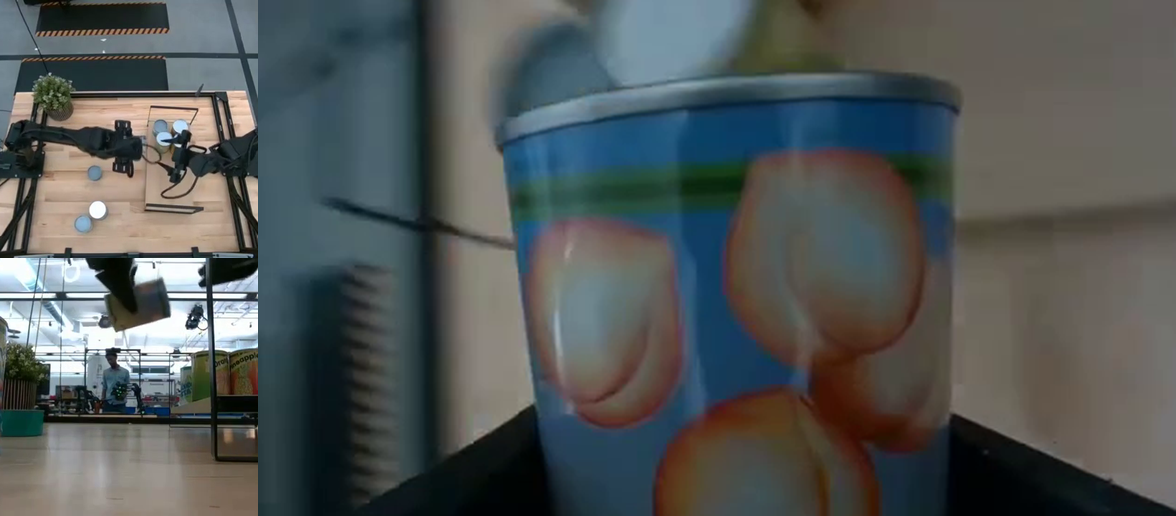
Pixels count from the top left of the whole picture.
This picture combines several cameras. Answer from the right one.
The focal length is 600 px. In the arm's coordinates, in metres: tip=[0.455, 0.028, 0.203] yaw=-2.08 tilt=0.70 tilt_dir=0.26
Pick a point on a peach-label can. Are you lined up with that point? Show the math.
Peach-label can: at (744, 370)
Going straight down, the gripper lands at: (756, 443)
Error right in the image ≈ 0.017 m
Error up in the image ≈ 0.010 m
Image right, in the arm's axes = (cos(yaw), sin(yaw)) = (cos(-2.08), sin(-2.08)) = (-0.487, -0.873)
Image up, in the arm's axes = (-sin(yaw), cos(yaw)) = (0.873, -0.487)
Move = error right × image right + error up × image up = 0.017 × (-0.487, -0.873) + 0.010 × (0.873, -0.487) = (0.000, -0.020) m
New position = tip + move = (0.455, 0.028) + (0.000, -0.020) = (0.455, 0.008) m
Distance to move = √(0.000² + (-0.020)²) = 0.02000 m
Lined up (within 0.02 m)? 0.02000 ≥ 0.02, so no
